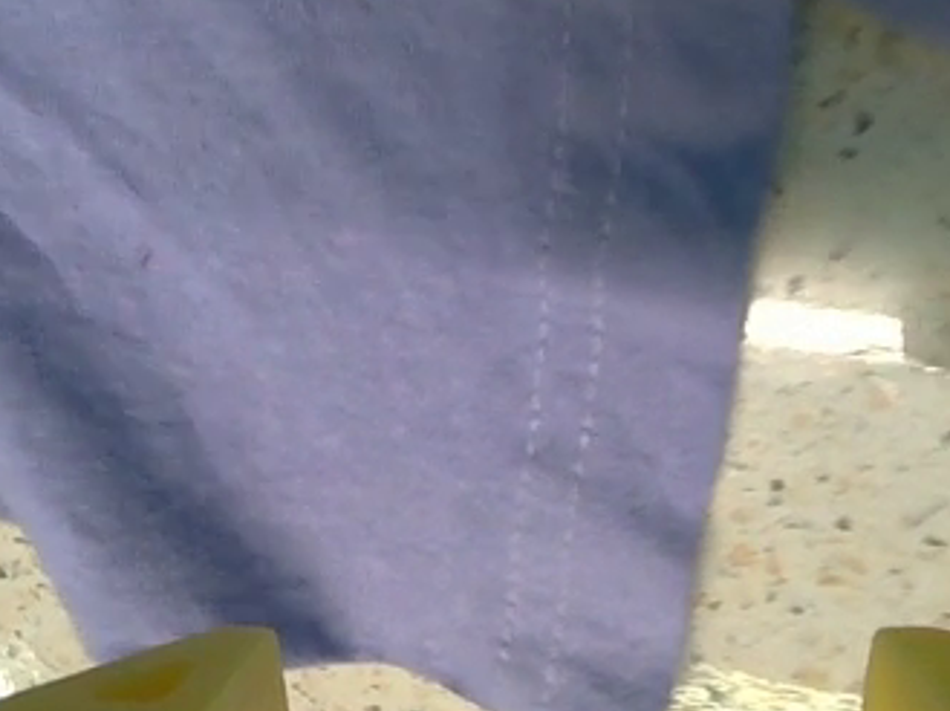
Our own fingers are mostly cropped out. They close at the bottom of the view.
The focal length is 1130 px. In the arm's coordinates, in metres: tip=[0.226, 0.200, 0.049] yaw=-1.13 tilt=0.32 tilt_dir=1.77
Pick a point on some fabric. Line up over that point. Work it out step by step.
Fabric: pixel (267, 79)
Where the gripper would land: (680, 439)
Gap right in the image ≈ -0.048 m
Gap up in the image ≈ 0.039 m
Image right, in the arm's axes = (cos(yaw), sin(yaw)) = (cos(-1.13), sin(-1.13)) = (0.427, -0.904)
Image up, in the arm's axes = (-sin(yaw), cos(yaw)) = (0.904, 0.427)
Move = gap right × image right + gap up × image up = -0.048 × (0.427, -0.904) + 0.039 × (0.904, 0.427) = (0.015, 0.060) m
New position = tip + move = (0.226, 0.200) + (0.015, 0.060) = (0.241, 0.260) m
Length of the move = √(0.015² + 0.060²) = 0.062 m
Already lined up (within 0.02 m)? 0.062 ≥ 0.02, so no
